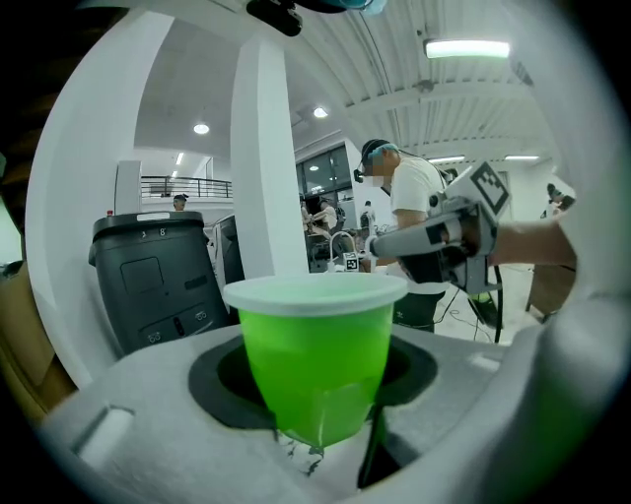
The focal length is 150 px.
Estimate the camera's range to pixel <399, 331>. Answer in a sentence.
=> Pixel <399, 331> appears at a camera distance of 7.9 centimeters.
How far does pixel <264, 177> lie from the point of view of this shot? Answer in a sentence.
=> Seen from the camera, pixel <264, 177> lies at a depth of 50.6 centimeters.
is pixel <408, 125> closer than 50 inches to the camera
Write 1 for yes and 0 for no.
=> 0
